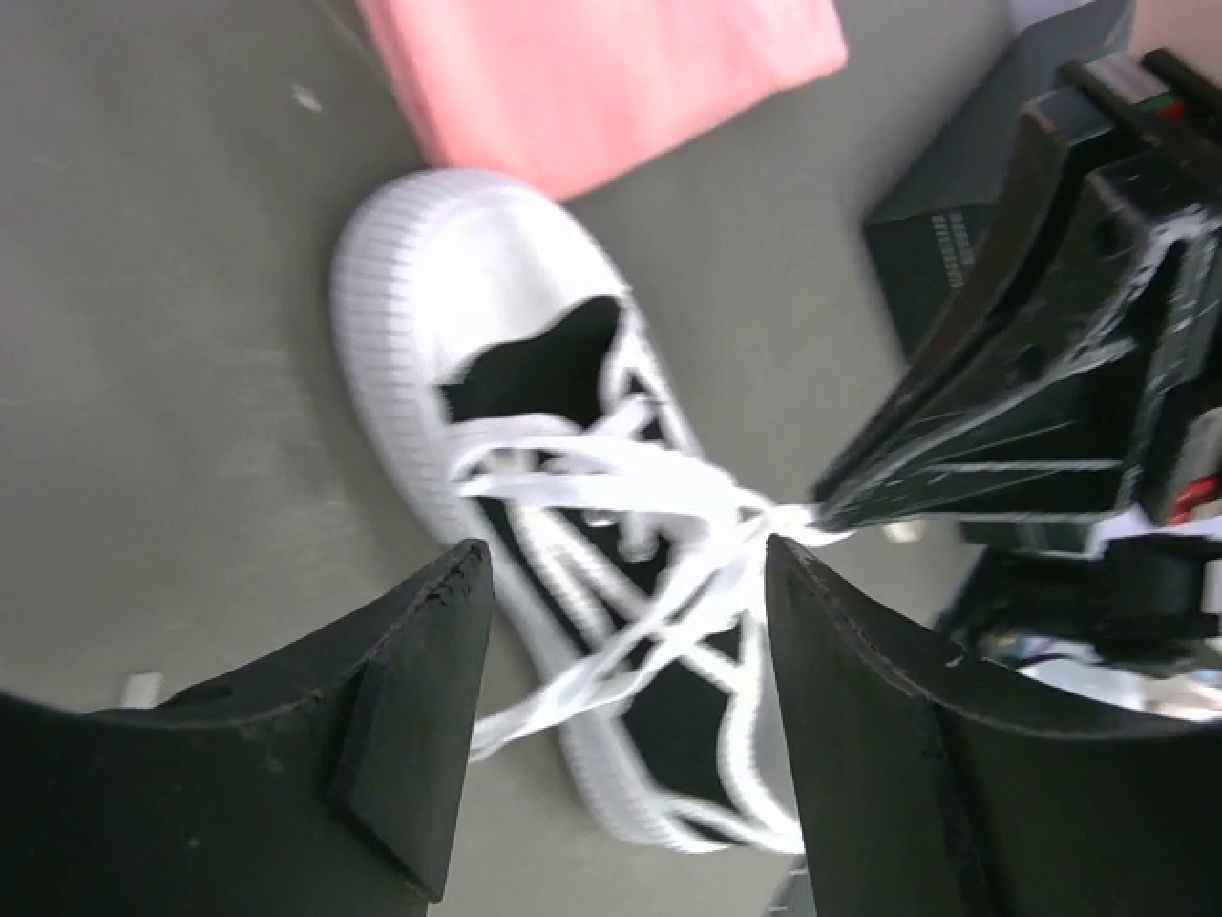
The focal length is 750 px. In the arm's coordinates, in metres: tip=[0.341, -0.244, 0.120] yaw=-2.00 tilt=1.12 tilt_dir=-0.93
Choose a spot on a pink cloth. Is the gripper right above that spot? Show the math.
Pink cloth: at (558, 94)
Spot straight below the gripper: (392, 534)
Gap right in the picture ≈ 0.045 m
Gap up in the picture ≈ 0.143 m
Picture right, in the arm's axes = (cos(yaw), sin(yaw)) = (cos(-2.00), sin(-2.00)) = (-0.416, -0.909)
Picture up, in the arm's axes = (-sin(yaw), cos(yaw)) = (0.909, -0.416)
Move = gap right × picture right + gap up × picture up = 0.045 × (-0.416, -0.909) + 0.143 × (0.909, -0.416) = (0.111, -0.100) m
New position = tip + move = (0.341, -0.244) + (0.111, -0.100) = (0.452, -0.344) m
Length of the move = √(0.111² + (-0.100)²) = 0.149 m
Lined up (within 0.02 m)? 0.149 ≥ 0.02, so no
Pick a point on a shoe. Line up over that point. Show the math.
Shoe: at (524, 419)
Spot straight below the gripper: (392, 534)
Gap right in the picture ≈ 0.014 m
Gap up in the picture ≈ 0.032 m
Picture right, in the arm's axes = (cos(yaw), sin(yaw)) = (cos(-2.00), sin(-2.00)) = (-0.416, -0.909)
Picture up, in the arm's axes = (-sin(yaw), cos(yaw)) = (0.909, -0.416)
Move = gap right × picture right + gap up × picture up = 0.014 × (-0.416, -0.909) + 0.032 × (0.909, -0.416) = (0.023, -0.026) m
New position = tip + move = (0.341, -0.244) + (0.023, -0.026) = (0.364, -0.270) m
Length of the move = √(0.023² + (-0.026)²) = 0.035 m
Lined up to begin with (within 0.02 m)? 0.035 ≥ 0.02, so no
